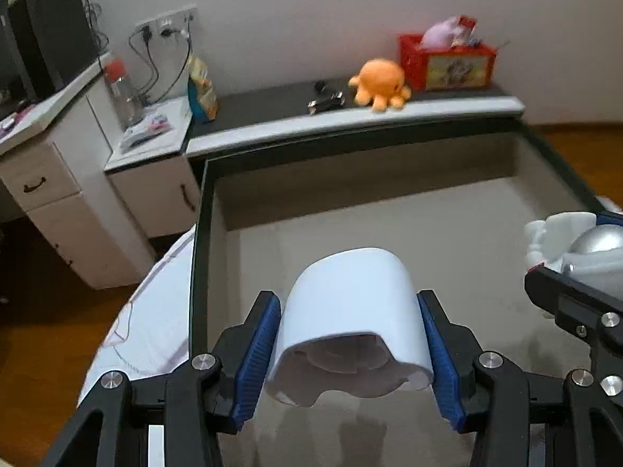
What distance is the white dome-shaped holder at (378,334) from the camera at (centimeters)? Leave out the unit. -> 8.5
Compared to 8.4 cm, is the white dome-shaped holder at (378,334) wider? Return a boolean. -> false
